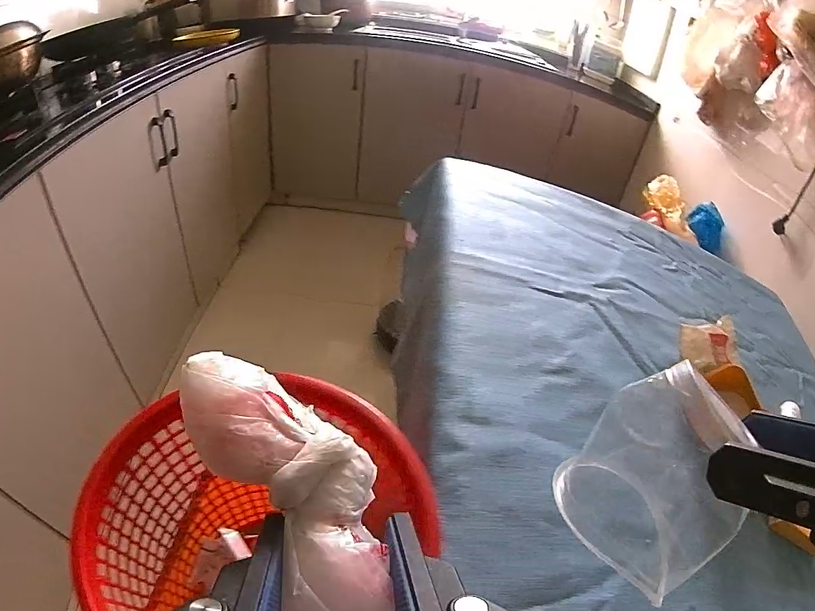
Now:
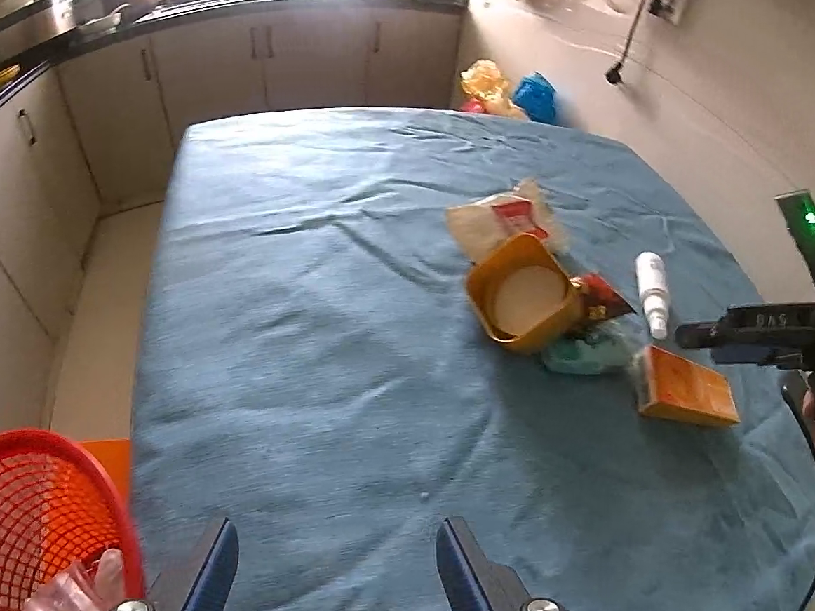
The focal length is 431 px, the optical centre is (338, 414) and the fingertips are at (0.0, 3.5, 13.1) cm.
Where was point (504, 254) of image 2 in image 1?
[717, 376]
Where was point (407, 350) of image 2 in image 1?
[642, 427]
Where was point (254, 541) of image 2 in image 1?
[537, 545]
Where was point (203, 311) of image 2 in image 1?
[495, 337]
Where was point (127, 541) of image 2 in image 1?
[430, 519]
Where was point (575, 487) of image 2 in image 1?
[727, 566]
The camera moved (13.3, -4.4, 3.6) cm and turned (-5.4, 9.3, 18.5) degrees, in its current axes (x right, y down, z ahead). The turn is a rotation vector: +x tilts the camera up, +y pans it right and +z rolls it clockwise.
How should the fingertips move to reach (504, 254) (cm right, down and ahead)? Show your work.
Same point in image 1: (717, 376)
Lens distortion: too large to triangulate
Depth ≈ 26.1 cm
Right of the camera ≈ 11.2 cm
Down from the camera ≈ -10.8 cm
Offset = (right, down, depth) - fingertips = (11.2, -10.8, 26.1) - (0.0, 3.5, 13.1) = (11.2, -14.3, 13.0) cm
Is that point where the fingertips would close? no
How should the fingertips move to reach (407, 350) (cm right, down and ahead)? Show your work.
Same point in image 1: (642, 427)
Lens distortion: too large to triangulate
Depth ≈ 26.9 cm
Right of the camera = (x - centre x) × depth / focal length = (407 - 338) × 26.9 / 431 = 4.3 cm
Down from the camera = (y - centre y) × depth / focal length = (350 - 414) × 26.9 / 431 = -4.0 cm
Offset = (right, down, depth) - fingertips = (4.3, -4.0, 26.9) - (0.0, 3.5, 13.1) = (4.3, -7.5, 13.8) cm
Is that point where the fingertips would close? no
